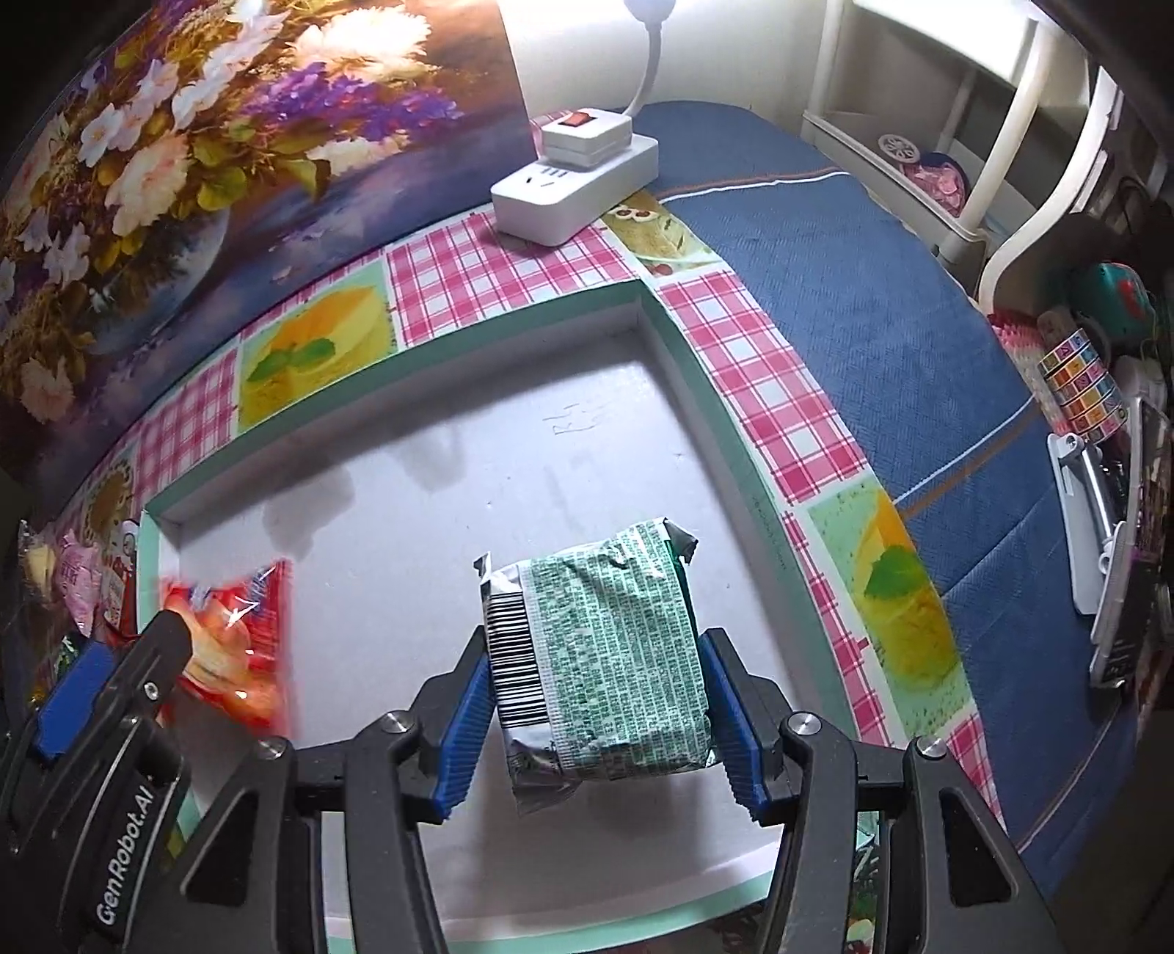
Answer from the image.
1. Grasp planning: width of the green biscuit packet seen at <588, 630>?
0.05 m
2. Need the closer of the green biscuit packet seen at <588, 630> and the white tray seen at <560, 435> to the camera.
The green biscuit packet
